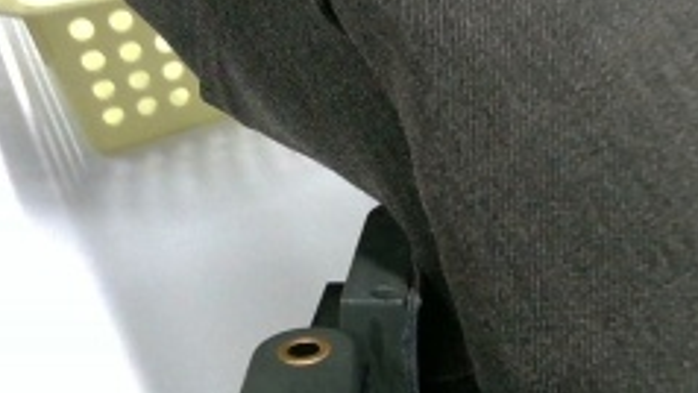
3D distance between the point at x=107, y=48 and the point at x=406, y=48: 24.0 cm
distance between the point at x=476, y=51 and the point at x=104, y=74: 25.4 cm
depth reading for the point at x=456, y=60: 6.6 cm
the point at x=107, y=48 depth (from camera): 28.0 cm
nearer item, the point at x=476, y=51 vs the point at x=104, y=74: The point at x=476, y=51
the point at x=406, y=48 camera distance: 6.8 cm
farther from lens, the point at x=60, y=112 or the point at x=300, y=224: The point at x=60, y=112
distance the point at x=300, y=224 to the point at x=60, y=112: 14.3 cm
